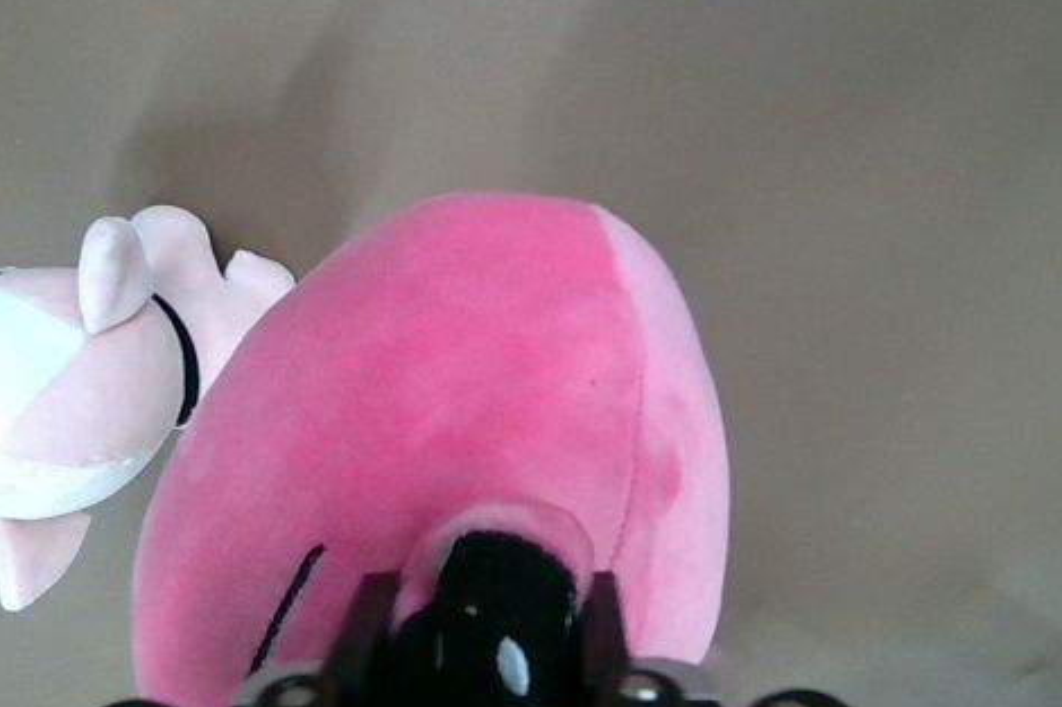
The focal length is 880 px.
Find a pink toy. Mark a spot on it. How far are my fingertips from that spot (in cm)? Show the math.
Where the fingertips would meet: at (487, 617), depth ~ 16.4 cm
Pink toy: at (473, 409), depth ~ 17.0 cm
Ahead = object depth - fingertip depth = 17.0 - 16.4 = 0.6 cm
Right of the fingertips ~ -0.3 cm
Down from the fingertips ~ -3.8 cm
Straight-line distance = sqrt(ahead**2 + right**2 + down**2) = sqrt(0.6**2 + (-0.3)**2 + (-3.8)**2) = 3.9 cm
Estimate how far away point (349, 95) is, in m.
0.449
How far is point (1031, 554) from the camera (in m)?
0.560
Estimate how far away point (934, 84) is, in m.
0.454
